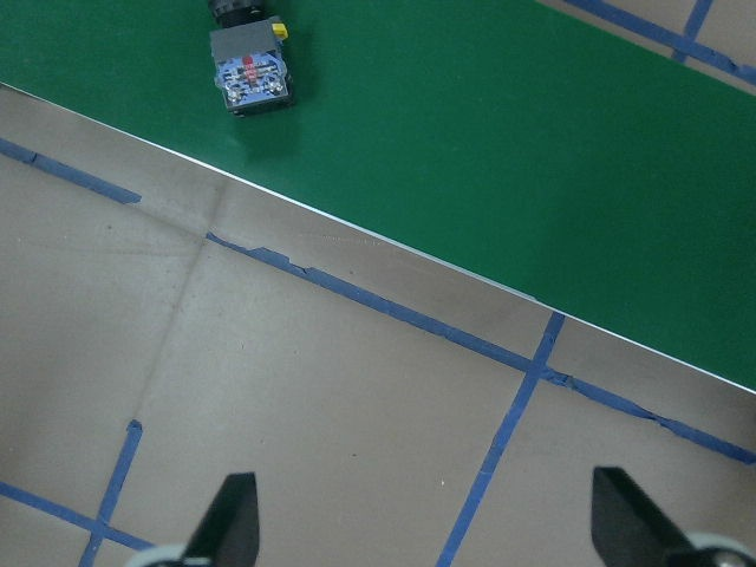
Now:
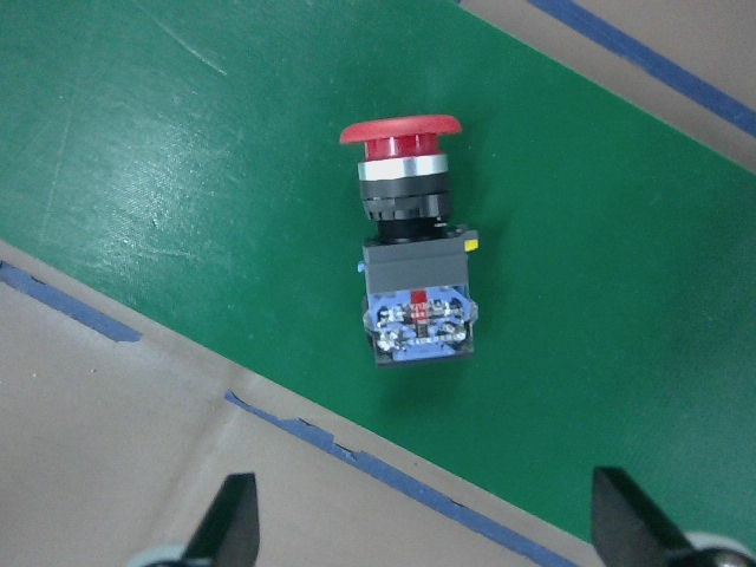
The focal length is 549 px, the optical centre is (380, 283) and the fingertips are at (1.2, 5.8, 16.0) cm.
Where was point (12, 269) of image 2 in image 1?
[44, 159]
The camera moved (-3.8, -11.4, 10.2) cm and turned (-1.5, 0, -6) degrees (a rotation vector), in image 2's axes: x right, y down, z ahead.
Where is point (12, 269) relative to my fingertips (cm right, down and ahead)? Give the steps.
In image 1: (44, 159)
Lens distortion: small
Corrected for the turn = (44, 159) rotated by (1.5, 0, 6) degrees = (57, 109)
Disparity in y = 109 - 269 = -160 px
Pixels from centre = 109 - 283 = -174 px
Depth = (focal length * move down - pixels from centre * move ahead) / disparity = (549 * (-11.4) - (-174) * 10.2) / (-160) = (-6258.6 - (-1774.8)) / (-160) = -4483.8 / (-160) = 28.0 cm
Right of the camera = (x - centre x) * depth / focal length = (12 - 380) * 28.0 / 549 = -18.8 cm
Down from the camera = (y - centre y) * depth / focal length = (269 - 283) * 28.0 / 549 = -0.7 cm
Offset = (right, down, depth) - fingertips = (-18.8, -0.7, 28.0) - (1.2, 5.8, 16.0) = (-20.0, -6.5, 12.0) cm
Between the fingers? no
